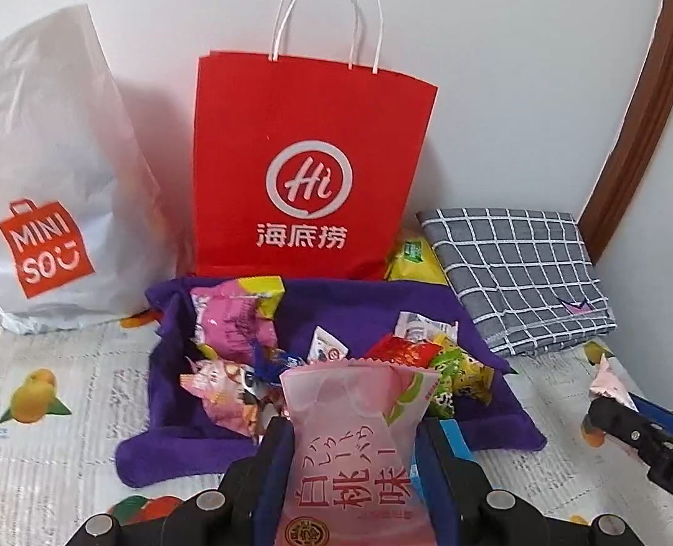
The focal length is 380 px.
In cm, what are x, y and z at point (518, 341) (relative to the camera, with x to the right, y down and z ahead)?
(22.1, 7.8, 42.1)

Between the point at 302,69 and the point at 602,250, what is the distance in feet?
2.174

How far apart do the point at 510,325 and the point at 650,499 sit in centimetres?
29.0

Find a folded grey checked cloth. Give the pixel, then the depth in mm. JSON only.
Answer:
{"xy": [517, 272], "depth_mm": 522}

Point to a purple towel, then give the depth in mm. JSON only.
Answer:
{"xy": [336, 310], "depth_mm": 446}

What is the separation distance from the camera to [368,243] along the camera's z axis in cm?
43.3

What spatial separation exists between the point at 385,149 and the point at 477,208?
0.241 meters

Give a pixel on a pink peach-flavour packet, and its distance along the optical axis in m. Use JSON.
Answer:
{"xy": [355, 459], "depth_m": 0.097}

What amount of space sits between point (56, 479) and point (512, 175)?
0.692 m

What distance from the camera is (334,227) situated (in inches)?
16.10

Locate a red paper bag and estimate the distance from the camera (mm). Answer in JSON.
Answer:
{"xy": [311, 173], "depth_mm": 365}

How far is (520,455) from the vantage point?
31.7cm

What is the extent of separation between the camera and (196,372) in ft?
0.938

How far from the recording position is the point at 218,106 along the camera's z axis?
0.304m

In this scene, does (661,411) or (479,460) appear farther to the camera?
(479,460)

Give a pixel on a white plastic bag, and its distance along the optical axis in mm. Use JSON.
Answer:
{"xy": [43, 179], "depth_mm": 246}

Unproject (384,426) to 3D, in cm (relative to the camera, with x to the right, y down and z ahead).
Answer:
(1.4, 4.4, 10.3)

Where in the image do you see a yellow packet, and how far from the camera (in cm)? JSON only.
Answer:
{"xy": [414, 263], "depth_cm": 49.0}

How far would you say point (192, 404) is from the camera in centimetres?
30.0

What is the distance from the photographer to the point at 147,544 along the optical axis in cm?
5.7

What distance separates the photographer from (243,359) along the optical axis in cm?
31.9

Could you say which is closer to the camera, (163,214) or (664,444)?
(664,444)

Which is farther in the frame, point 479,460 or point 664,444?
point 479,460
